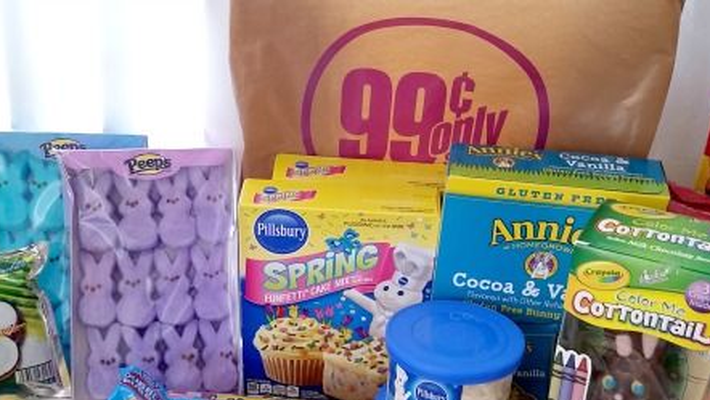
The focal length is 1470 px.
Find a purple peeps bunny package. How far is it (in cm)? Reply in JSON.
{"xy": [151, 269], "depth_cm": 104.6}
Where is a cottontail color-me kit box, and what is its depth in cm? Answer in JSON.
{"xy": [636, 373], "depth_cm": 91.1}
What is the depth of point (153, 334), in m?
1.055
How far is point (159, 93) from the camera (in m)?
1.099
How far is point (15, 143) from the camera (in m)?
1.057
